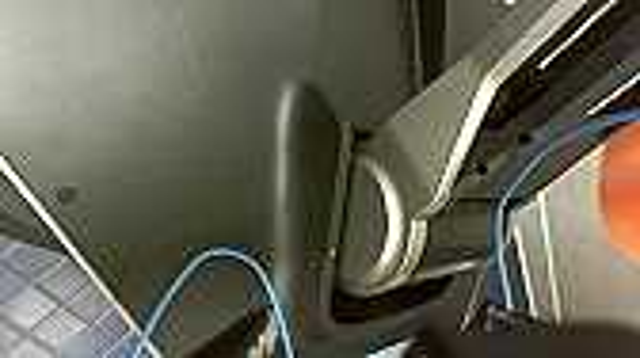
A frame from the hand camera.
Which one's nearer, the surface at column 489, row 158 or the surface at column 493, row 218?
the surface at column 489, row 158

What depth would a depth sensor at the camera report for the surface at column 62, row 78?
roughly 19.3 centimetres

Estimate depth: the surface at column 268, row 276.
roughly 28.2 centimetres

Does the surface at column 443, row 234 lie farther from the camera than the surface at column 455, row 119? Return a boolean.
true

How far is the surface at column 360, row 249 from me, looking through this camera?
roughly 26.6 centimetres

